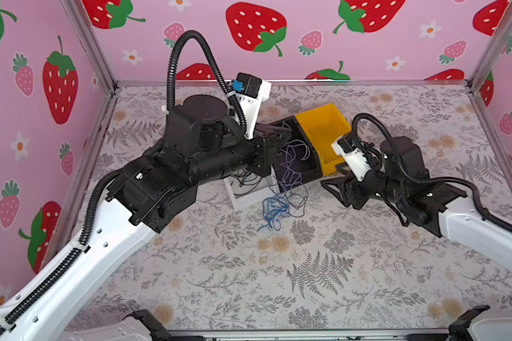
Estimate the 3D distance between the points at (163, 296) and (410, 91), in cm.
91.2
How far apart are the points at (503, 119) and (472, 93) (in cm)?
14.9
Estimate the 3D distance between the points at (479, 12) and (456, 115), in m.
0.30
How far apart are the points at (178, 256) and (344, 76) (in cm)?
74.7
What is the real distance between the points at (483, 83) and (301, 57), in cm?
59.9
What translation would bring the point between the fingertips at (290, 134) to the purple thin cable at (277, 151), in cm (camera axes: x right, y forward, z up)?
-2.2, -2.9, -2.8
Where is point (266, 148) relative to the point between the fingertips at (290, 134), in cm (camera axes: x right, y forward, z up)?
-3.8, -9.8, -1.7
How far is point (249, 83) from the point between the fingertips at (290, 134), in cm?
13.9
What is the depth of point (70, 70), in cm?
104.0
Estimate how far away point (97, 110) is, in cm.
120.9
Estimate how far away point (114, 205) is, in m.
0.45
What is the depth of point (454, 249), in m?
0.89
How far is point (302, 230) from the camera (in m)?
0.93
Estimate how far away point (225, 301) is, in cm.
82.5
